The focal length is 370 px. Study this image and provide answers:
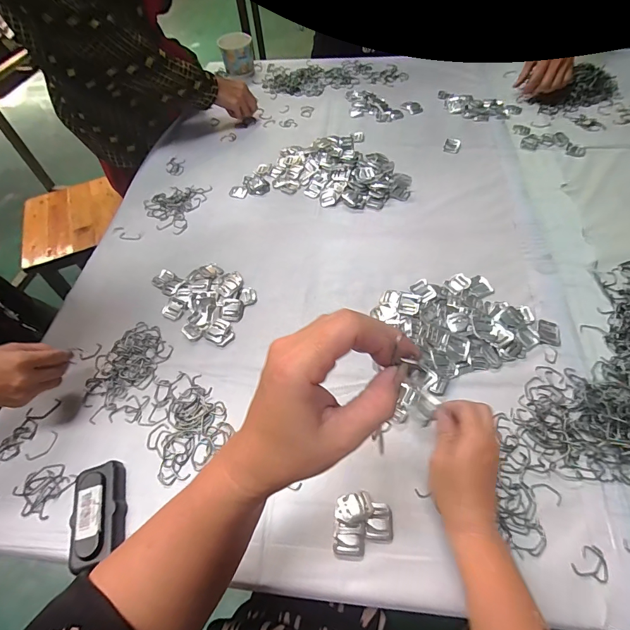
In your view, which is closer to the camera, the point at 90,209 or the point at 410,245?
the point at 410,245

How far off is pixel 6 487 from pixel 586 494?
0.66 m

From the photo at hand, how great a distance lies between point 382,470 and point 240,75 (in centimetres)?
112.5

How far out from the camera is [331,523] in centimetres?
39.2

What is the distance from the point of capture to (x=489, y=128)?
31.85 inches

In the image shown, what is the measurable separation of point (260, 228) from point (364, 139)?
0.35 meters

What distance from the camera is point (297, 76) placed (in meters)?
1.03

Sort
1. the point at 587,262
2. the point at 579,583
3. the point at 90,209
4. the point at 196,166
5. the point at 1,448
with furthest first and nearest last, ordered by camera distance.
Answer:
1. the point at 90,209
2. the point at 196,166
3. the point at 587,262
4. the point at 1,448
5. the point at 579,583

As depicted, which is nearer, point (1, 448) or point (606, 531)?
point (606, 531)

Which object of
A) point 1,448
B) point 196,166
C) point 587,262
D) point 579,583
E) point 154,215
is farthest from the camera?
point 196,166

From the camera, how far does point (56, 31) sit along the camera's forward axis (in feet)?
2.32

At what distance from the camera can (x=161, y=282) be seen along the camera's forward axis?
0.61 m

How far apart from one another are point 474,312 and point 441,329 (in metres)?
0.06

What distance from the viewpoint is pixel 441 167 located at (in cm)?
74.1

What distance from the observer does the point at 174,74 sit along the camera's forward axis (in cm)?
78.6

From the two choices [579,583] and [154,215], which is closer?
[579,583]

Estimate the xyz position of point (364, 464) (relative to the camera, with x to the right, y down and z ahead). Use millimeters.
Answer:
(58, 174, 427)

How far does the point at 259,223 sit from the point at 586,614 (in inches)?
25.82

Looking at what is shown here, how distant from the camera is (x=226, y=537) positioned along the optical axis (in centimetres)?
22.8

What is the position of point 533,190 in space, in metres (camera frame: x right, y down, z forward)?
(0.399, -0.227, 0.672)

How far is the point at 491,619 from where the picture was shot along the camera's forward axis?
0.27m

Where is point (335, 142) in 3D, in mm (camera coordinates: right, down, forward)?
(44, -374, 796)

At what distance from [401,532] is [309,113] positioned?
90.5 centimetres
